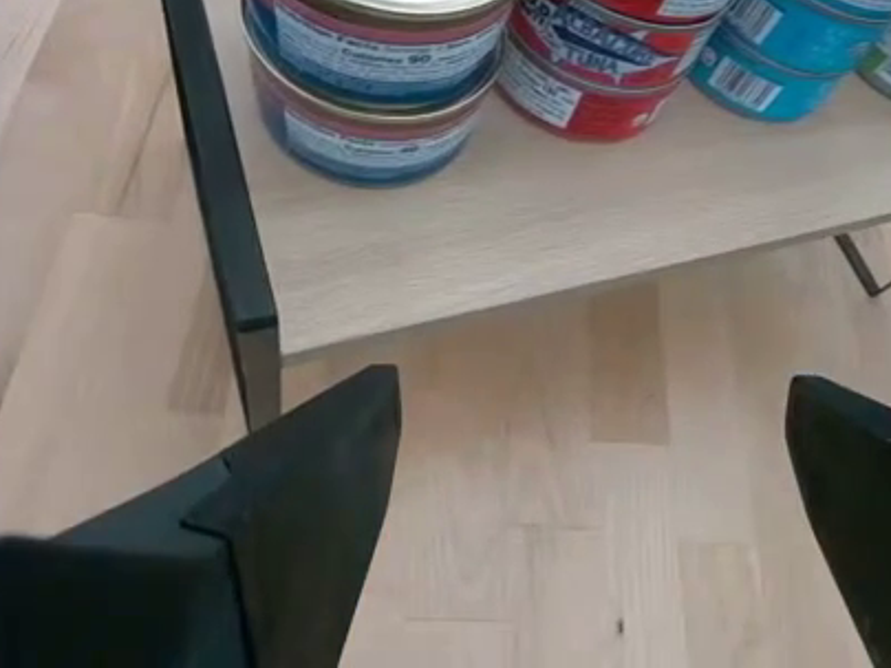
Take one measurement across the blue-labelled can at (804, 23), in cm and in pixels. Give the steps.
Real size: about 2.7 cm
Opposite edges: (786, 64), (815, 2)
Apparent size = sqrt((815 - 786)^2 + (64 - 2)^2) = 68 px
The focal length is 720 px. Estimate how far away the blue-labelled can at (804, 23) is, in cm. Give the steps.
Depth = focal length * real size / apparent size = 720 * 2.7 / 68 = 28.6 cm
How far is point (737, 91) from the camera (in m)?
0.311
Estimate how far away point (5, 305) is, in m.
0.336
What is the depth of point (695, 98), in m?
0.319
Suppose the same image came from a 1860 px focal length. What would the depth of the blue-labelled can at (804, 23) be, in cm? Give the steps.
Depth = focal length * real size / apparent size = 1860 * 2.7 / 68 = 73.9 cm
